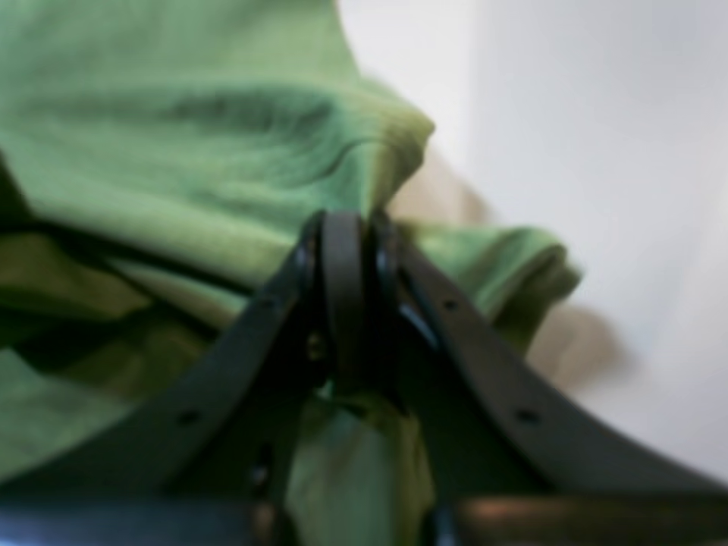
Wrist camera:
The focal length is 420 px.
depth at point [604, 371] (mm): 134
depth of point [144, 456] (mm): 49
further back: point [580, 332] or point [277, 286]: point [580, 332]
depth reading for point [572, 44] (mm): 161
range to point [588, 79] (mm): 158
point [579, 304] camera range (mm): 139
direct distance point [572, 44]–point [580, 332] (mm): 112
